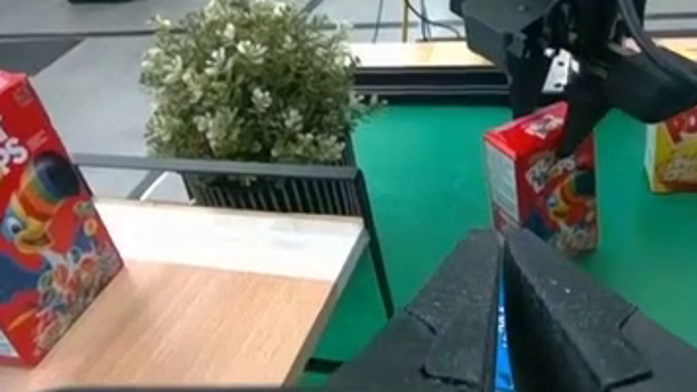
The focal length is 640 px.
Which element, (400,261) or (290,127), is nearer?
(290,127)

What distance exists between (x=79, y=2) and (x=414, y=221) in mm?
4016

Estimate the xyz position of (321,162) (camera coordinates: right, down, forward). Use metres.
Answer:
(-0.017, -0.024, 0.444)

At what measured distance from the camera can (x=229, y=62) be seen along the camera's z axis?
437mm

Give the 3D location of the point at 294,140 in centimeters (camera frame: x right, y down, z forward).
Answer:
(-3.5, -3.8, 44.6)

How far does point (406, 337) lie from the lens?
0.225ft

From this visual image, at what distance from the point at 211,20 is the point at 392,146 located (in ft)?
0.937

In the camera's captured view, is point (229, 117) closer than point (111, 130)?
Yes

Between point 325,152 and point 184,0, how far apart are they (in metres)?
3.564

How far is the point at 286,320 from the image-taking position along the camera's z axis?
12.74 inches

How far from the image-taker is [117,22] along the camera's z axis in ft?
11.859

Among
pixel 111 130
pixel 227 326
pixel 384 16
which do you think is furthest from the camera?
pixel 384 16

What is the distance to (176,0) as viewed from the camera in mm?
3737

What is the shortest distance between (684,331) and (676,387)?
435 mm

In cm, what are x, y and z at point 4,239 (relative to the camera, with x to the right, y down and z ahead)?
(-15.2, 1.8, 31.2)

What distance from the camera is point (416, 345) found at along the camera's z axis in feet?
0.219

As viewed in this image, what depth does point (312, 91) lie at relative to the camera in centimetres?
46.5

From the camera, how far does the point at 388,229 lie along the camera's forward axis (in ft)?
1.925

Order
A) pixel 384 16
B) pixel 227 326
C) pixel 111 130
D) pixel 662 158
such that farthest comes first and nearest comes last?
pixel 384 16, pixel 111 130, pixel 662 158, pixel 227 326

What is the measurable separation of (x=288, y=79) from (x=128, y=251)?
155 millimetres

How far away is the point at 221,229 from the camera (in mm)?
387

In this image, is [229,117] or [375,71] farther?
[375,71]

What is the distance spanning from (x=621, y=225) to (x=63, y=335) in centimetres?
41.6
